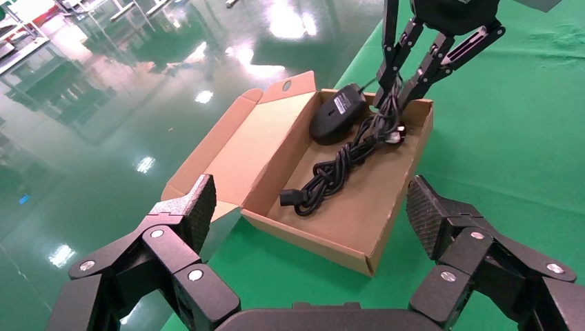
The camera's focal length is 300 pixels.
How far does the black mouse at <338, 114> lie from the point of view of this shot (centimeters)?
43.8 cm
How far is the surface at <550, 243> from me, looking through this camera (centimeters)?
31.4 cm
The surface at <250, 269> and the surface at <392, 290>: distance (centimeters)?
18.0 cm
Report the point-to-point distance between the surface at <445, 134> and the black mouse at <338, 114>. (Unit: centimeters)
15.7 cm
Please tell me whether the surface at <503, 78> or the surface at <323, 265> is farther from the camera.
the surface at <503, 78>
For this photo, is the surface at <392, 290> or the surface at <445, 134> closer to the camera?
the surface at <392, 290>
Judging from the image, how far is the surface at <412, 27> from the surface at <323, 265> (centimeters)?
28.6 cm
